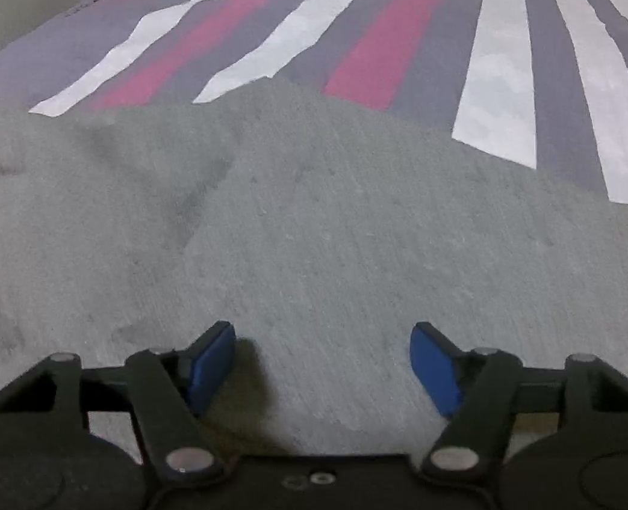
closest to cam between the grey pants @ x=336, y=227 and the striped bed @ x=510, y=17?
the grey pants
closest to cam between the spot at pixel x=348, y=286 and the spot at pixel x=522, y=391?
the spot at pixel x=522, y=391
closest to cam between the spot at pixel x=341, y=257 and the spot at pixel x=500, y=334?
the spot at pixel x=500, y=334
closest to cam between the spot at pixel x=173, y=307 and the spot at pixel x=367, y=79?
the spot at pixel x=173, y=307
